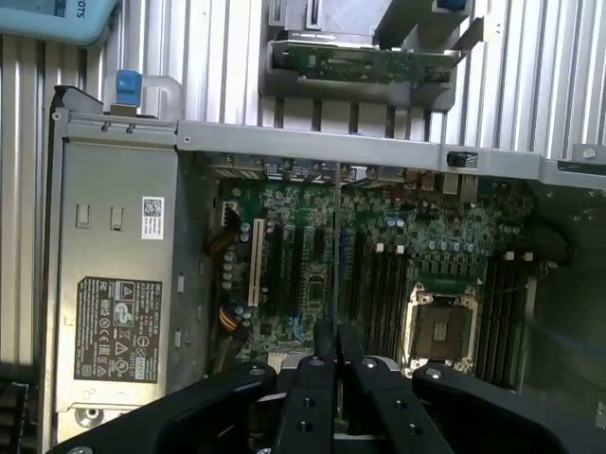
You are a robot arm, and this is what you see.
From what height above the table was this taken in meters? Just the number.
0.393
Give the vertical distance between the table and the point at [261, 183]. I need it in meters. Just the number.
0.017
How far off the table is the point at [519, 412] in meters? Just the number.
0.316
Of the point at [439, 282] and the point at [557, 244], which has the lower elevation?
point at [439, 282]
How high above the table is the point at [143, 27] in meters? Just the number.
0.000
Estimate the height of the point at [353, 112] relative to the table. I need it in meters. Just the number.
0.000
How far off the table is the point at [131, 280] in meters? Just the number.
0.163
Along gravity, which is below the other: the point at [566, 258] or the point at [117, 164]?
point at [566, 258]
